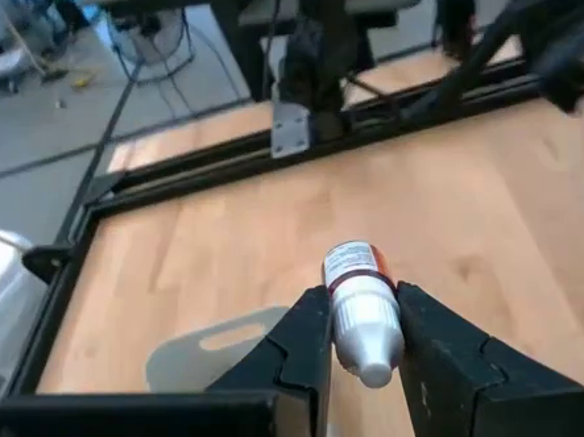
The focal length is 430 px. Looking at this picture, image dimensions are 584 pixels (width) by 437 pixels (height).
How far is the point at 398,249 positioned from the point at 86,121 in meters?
2.888

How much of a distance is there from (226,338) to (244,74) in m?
0.671

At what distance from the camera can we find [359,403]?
1.122ft

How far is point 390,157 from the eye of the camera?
0.515 meters

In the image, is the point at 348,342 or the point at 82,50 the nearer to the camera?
the point at 348,342

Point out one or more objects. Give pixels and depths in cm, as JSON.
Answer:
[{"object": "white-capped food coloring bottle", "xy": [357, 304], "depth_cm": 9.2}]

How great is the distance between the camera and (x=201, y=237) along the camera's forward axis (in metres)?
0.538

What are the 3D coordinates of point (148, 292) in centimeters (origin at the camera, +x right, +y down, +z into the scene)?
(-16.7, 8.7, 50.7)

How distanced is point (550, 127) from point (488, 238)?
17.1 cm

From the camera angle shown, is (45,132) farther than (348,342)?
Yes

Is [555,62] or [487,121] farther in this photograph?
[487,121]

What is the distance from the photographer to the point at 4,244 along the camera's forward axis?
1.110 m

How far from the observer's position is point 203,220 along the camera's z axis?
0.557 metres

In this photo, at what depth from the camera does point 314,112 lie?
544 mm

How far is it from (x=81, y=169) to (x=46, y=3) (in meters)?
2.361

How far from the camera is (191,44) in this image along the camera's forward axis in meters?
3.071

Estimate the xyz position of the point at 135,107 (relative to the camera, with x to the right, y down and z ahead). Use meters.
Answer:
(-1.007, -0.718, 2.822)

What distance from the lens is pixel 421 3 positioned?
0.682 meters
